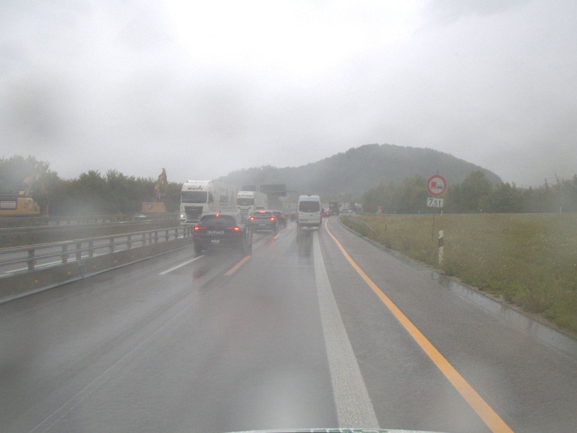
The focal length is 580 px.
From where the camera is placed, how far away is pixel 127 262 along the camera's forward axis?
1712 cm

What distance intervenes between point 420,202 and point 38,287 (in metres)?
13.3

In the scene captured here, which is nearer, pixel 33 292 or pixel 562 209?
pixel 33 292

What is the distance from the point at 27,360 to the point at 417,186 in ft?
45.1

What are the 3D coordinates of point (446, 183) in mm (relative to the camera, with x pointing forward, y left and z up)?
(20229, -5549, 1108)

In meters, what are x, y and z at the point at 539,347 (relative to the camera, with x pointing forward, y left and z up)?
(6.82, -2.98, -1.48)

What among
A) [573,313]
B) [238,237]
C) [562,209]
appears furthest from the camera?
[562,209]

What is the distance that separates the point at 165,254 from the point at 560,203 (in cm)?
7024

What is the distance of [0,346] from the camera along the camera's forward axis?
26.7 feet

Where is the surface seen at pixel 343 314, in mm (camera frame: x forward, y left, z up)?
(8904, -835, -1436)

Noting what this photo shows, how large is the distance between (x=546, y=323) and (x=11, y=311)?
8.43 metres

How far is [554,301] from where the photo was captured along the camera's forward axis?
9581 millimetres

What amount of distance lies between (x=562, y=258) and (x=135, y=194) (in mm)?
14097

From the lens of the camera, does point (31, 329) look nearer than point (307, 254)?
Yes

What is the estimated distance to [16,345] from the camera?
382 inches

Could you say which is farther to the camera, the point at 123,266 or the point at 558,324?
the point at 123,266

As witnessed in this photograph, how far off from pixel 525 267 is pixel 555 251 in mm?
3561

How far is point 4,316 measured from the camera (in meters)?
9.30

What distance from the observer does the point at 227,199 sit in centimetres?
1935

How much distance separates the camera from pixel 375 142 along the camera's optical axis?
20540 millimetres

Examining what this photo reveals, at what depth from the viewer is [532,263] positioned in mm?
19380

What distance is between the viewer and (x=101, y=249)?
1500 centimetres

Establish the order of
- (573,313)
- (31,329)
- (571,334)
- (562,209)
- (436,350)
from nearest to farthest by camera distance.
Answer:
(436,350)
(571,334)
(573,313)
(31,329)
(562,209)
